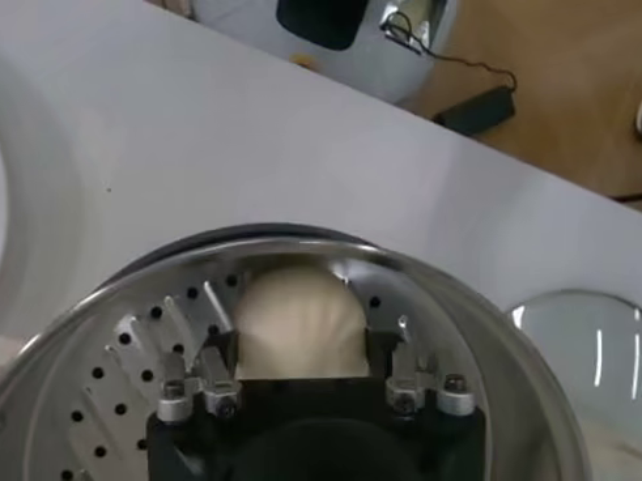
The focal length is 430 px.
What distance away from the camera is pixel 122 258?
37.2 cm

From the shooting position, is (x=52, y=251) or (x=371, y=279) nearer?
(x=371, y=279)

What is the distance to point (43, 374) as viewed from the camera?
20.9 cm

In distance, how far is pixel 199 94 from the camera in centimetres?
37.2

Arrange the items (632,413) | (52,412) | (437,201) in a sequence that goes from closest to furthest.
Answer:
1. (52,412)
2. (437,201)
3. (632,413)

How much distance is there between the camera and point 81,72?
1.147 feet

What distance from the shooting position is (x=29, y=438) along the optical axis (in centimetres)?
21.1

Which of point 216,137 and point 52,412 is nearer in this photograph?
point 52,412

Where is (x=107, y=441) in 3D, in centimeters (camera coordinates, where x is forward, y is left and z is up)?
(23.7, 12.3, -11.6)

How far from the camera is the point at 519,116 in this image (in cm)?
119.2

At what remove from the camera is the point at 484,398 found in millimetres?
281

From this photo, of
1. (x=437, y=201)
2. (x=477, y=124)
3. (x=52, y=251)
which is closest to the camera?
(x=52, y=251)

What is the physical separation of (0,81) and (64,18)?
7.4 cm

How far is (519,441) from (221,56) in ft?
1.194

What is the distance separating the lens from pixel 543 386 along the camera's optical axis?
0.210m

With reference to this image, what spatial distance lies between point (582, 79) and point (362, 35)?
69.1 centimetres

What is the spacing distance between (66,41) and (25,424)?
11.83 inches

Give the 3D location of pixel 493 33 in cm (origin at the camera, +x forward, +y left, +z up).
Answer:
(115.5, -44.7, 53.9)

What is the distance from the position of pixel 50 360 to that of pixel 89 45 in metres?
0.271

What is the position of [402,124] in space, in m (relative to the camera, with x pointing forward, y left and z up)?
(0.410, -0.075, 0.108)

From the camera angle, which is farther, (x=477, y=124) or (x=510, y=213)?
(x=477, y=124)

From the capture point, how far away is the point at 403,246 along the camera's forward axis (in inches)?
16.73

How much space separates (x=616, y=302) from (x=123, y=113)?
526 millimetres
